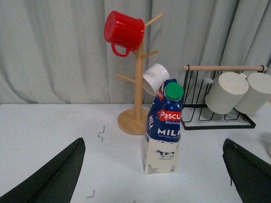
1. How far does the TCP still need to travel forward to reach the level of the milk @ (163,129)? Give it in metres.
0.146
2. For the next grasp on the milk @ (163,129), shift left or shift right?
right
